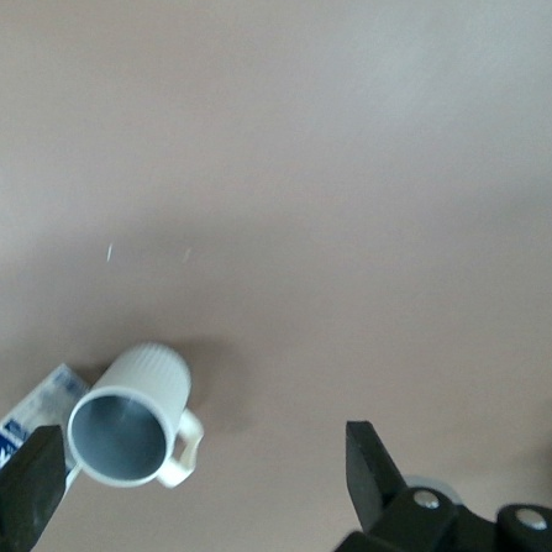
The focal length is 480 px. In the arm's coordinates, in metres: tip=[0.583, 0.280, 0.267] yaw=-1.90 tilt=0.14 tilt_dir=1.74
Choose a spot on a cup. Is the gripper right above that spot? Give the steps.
Cup: pixel (117, 419)
Where the gripper would land: (259, 270)
Gap right in the picture ≈ -0.121 m
Gap up in the picture ≈ -0.123 m
Picture right, in the arm's axes = (cos(yaw), sin(yaw)) = (cos(-1.90), sin(-1.90)) = (-0.323, -0.946)
Picture up, in the arm's axes = (-sin(yaw), cos(yaw)) = (0.946, -0.323)
Move = gap right * picture right + gap up * picture up = -0.121 * (-0.323, -0.946) + (-0.123) * (0.946, -0.323) = (-0.077, 0.154) m
New position = tip + move = (0.583, 0.280) + (-0.077, 0.154) = (0.506, 0.434) m
Distance to move = sqrt((-0.077)^2 + 0.154^2) = 0.172 m
Lined up (within 0.02 m)? 0.172 >= 0.02, so no
